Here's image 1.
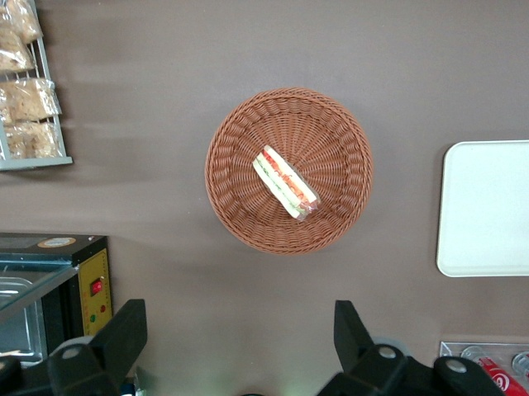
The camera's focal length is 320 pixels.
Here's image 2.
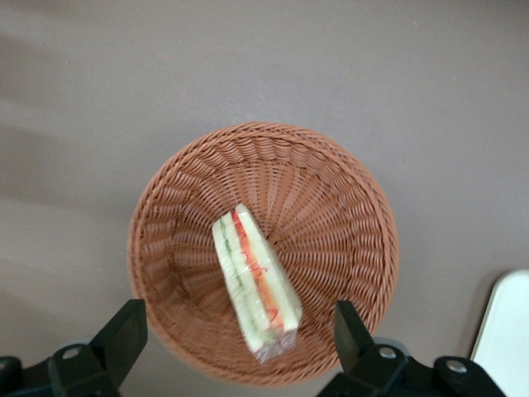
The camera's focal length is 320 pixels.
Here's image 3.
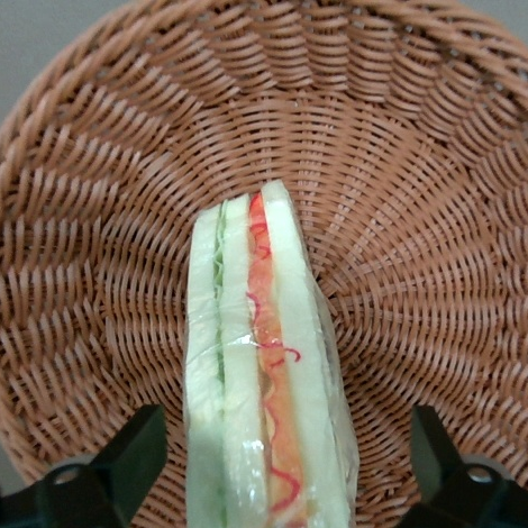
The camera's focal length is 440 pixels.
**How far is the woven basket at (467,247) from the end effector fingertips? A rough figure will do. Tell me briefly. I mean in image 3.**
13 centimeters away.

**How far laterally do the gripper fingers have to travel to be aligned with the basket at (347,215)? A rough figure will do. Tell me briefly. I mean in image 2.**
Approximately 11 centimeters right.

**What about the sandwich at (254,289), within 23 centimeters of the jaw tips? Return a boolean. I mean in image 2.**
true

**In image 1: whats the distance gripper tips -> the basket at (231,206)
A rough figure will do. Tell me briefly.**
45 centimeters, roughly.

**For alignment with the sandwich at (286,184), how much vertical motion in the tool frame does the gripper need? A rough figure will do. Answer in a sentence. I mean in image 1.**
It's 2 centimeters up.

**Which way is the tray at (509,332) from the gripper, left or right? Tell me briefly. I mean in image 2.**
Should be right.

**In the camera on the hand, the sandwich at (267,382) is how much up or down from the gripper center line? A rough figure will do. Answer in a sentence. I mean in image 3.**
It's 2 centimeters up.

